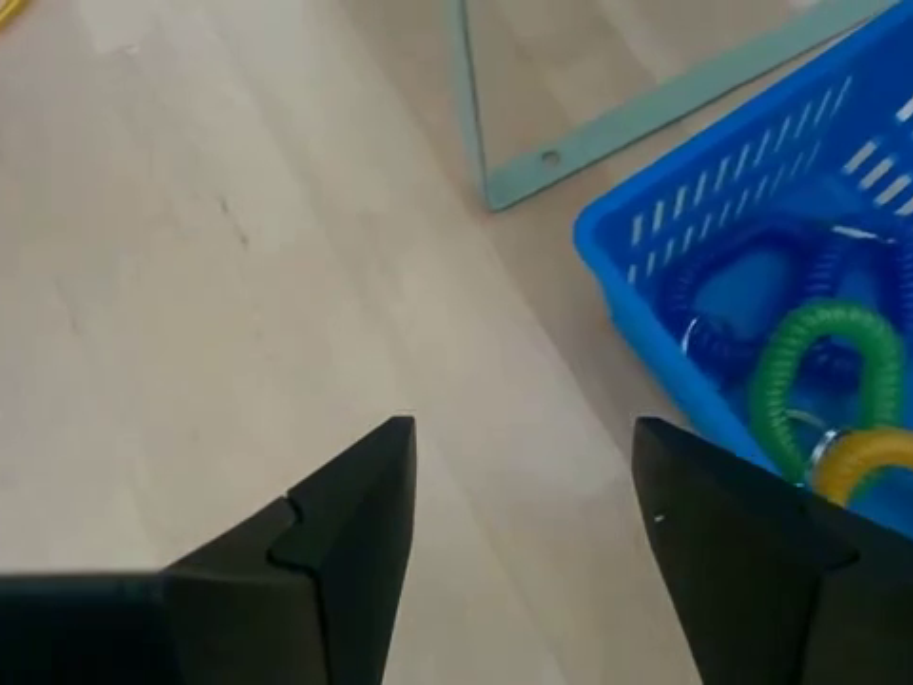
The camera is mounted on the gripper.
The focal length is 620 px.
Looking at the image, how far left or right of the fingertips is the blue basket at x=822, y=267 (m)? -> Estimate: 0.090 m to the right.
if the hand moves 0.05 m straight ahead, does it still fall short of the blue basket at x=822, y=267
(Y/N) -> Y
